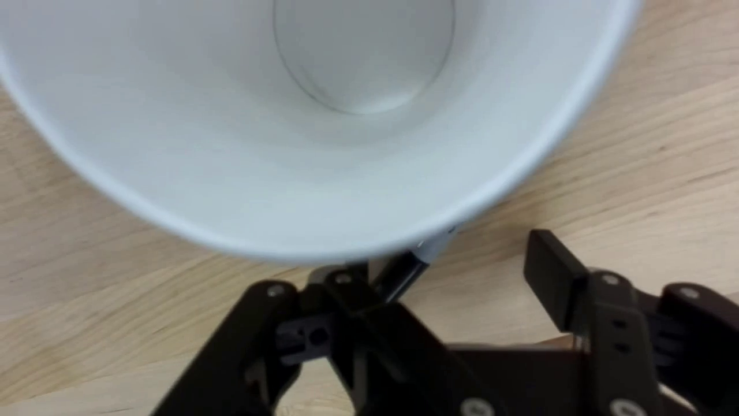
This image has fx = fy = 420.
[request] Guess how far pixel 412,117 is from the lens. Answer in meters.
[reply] Pixel 412,117 is at a depth of 0.132 m.
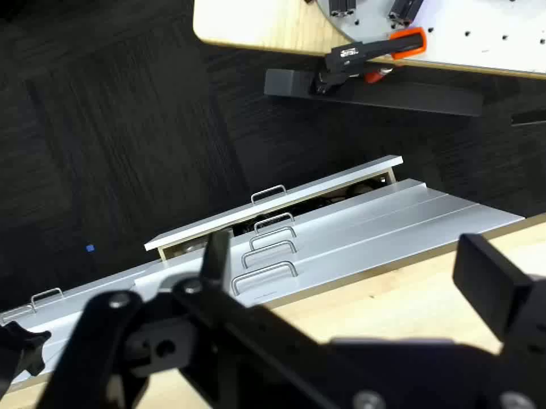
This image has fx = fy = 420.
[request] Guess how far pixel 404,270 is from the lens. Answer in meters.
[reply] Pixel 404,270 is at a depth of 0.540 m.
